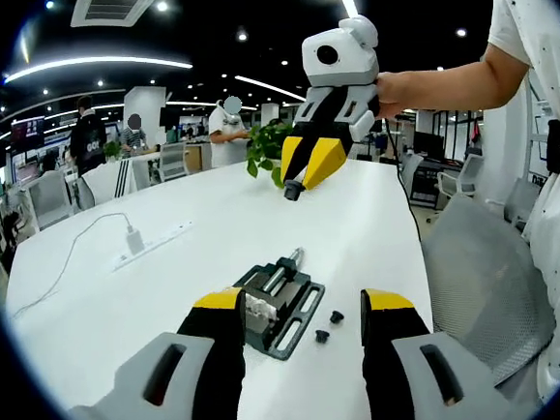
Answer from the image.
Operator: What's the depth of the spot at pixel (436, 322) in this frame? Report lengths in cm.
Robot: About 22.1cm.
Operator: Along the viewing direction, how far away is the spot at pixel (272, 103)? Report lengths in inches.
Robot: About 223.1in.
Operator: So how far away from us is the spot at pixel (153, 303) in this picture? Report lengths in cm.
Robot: About 27.1cm.
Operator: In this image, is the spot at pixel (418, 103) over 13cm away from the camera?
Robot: Yep.
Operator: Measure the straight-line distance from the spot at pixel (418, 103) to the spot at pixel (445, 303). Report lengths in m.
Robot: About 0.326m.
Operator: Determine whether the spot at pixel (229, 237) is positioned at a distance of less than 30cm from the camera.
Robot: Nope.
